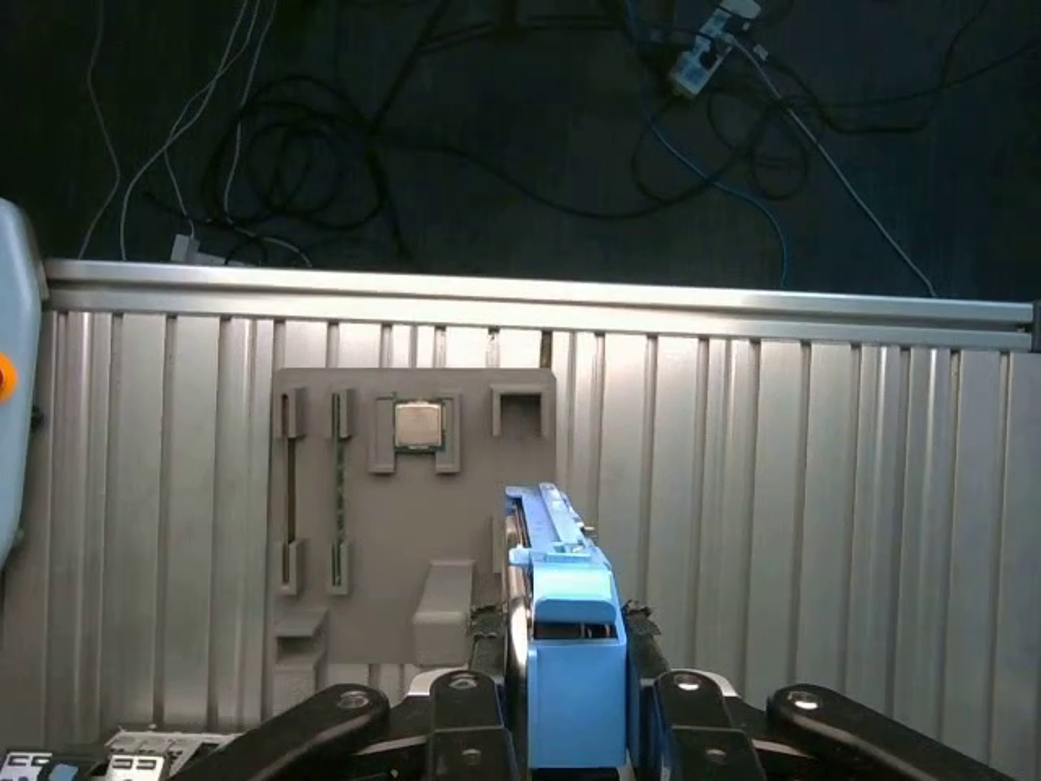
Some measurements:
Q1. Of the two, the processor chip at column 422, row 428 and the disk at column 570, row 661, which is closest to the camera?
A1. The disk is closer to the camera.

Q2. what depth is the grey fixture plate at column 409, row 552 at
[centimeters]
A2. 47.3 cm from the camera.

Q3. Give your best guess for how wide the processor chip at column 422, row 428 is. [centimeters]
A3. About 3.3 cm, judging by the image.

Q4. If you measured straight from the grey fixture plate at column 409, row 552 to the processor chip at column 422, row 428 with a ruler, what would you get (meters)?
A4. They're about 0.093 m apart.

